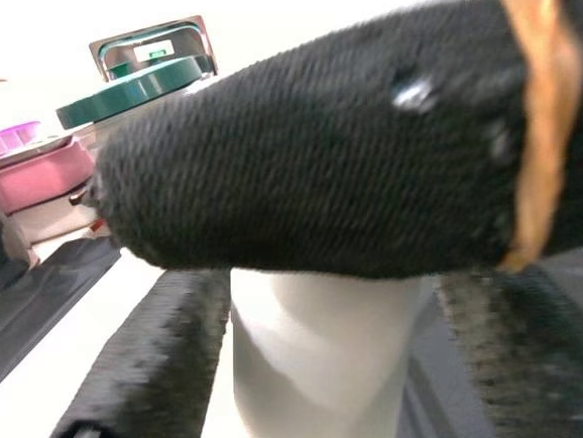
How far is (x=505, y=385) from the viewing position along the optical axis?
64 millimetres

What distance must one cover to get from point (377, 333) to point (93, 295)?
2.008 feet

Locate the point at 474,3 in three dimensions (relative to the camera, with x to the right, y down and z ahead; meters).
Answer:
(0.020, -0.024, 0.044)

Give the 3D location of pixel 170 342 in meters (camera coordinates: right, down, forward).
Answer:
(-0.019, 0.019, 0.064)

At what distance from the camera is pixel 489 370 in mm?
67

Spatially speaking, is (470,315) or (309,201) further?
(470,315)

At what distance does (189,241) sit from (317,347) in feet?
0.115

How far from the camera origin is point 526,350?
63 millimetres

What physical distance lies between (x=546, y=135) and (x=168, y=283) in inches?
2.42

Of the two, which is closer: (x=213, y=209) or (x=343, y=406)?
(x=213, y=209)

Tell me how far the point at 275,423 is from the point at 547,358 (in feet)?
0.169

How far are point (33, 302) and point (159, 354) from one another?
72.3 centimetres

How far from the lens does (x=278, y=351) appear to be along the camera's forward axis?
7.6 centimetres

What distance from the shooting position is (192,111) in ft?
0.159

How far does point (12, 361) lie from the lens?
0.499 metres

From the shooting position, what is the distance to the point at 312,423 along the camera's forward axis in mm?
81

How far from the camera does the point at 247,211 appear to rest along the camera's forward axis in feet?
0.159

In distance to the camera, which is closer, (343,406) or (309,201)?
(309,201)

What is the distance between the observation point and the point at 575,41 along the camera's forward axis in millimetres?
42

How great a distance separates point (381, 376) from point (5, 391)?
1.649 feet

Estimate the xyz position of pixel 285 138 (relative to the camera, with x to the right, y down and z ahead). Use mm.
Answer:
(-1, -9, 47)
